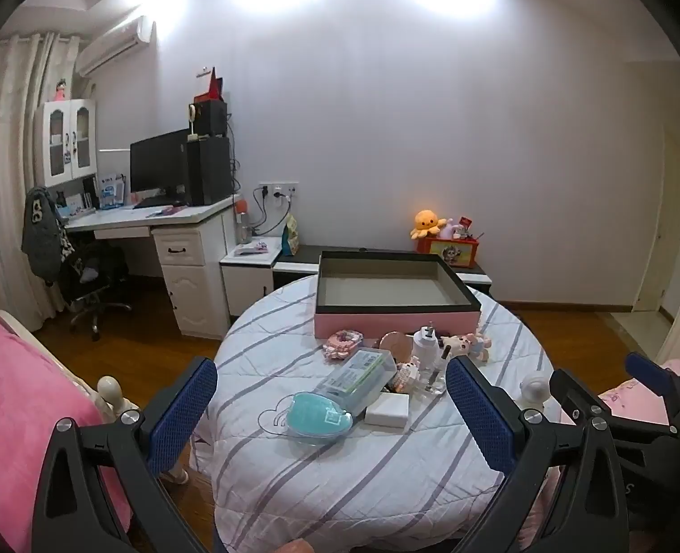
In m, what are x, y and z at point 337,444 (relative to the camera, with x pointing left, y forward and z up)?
(0.001, 0.263, -0.183)

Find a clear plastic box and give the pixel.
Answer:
(358, 380)

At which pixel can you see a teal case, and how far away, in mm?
(319,417), 263 mm

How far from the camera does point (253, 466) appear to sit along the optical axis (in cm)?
23.1

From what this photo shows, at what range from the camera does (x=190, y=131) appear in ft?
3.97

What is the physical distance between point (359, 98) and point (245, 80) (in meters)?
0.70

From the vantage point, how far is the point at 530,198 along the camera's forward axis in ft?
4.81

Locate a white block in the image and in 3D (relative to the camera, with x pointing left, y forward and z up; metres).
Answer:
(387, 409), at (-0.056, 0.288, -0.152)

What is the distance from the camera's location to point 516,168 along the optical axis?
1401 millimetres

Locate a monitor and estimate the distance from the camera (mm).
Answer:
[161,167], 1380 mm

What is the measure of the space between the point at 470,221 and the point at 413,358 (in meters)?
1.46

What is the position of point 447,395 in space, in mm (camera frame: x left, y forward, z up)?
(-146, 326, -158)

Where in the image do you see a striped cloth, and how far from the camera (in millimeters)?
(336, 467), 235 millimeters

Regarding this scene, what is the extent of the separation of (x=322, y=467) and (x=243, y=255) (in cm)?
135.3

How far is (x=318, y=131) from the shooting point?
142.9 centimetres

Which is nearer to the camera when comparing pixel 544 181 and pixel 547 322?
pixel 544 181

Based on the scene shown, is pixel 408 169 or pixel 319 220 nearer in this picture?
pixel 408 169

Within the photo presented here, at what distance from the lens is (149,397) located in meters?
1.00

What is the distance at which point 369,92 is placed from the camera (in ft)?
4.30

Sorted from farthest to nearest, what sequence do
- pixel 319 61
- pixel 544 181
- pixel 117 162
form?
1. pixel 117 162
2. pixel 544 181
3. pixel 319 61

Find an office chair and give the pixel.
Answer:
[89, 274]

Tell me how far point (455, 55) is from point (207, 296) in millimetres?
1991

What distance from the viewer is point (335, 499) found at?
0.667 ft
